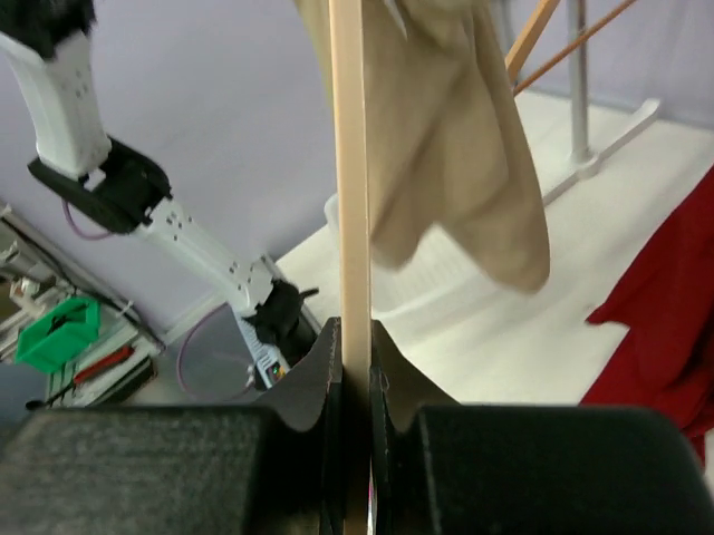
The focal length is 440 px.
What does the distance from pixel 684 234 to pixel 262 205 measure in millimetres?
760

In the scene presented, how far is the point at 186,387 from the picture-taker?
31.89 inches

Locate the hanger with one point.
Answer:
(348, 167)

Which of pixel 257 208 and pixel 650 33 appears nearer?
pixel 650 33

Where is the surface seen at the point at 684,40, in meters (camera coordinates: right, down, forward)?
(0.514, -0.369, 0.689)

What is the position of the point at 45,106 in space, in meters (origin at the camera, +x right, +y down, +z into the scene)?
(-0.304, -0.160, 0.415)

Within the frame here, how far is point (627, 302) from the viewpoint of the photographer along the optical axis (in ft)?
1.44

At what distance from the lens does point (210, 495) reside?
0.03m

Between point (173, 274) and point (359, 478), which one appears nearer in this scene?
point (359, 478)

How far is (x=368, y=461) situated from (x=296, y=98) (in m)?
0.85

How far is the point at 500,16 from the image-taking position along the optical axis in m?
0.95

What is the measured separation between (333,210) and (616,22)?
0.60 meters

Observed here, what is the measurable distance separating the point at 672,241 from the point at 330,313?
1.789 feet

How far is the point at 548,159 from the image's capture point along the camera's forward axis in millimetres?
816

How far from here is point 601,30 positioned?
0.79m

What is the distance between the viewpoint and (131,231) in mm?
535

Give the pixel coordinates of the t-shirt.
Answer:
(456,145)

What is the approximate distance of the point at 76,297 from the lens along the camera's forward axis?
1064mm

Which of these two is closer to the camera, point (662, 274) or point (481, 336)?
point (662, 274)
